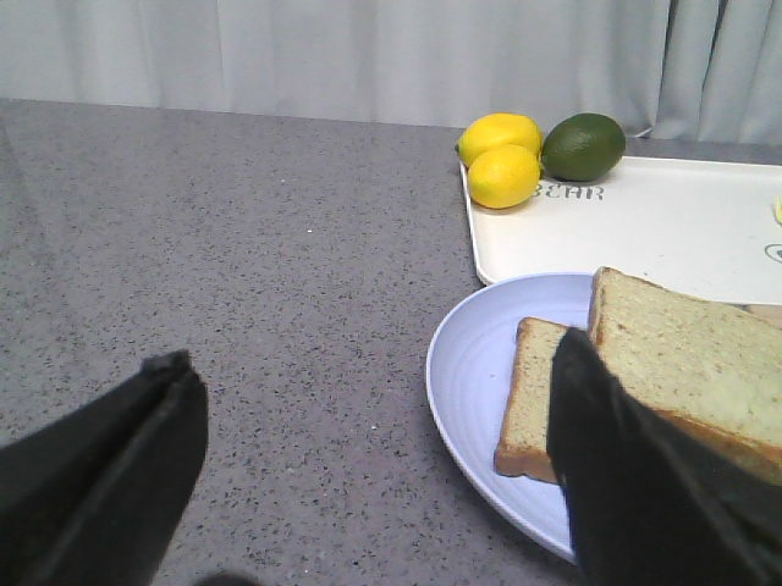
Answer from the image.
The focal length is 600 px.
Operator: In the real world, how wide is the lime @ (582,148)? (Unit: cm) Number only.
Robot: 7.8
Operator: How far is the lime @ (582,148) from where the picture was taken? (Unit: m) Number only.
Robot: 0.586
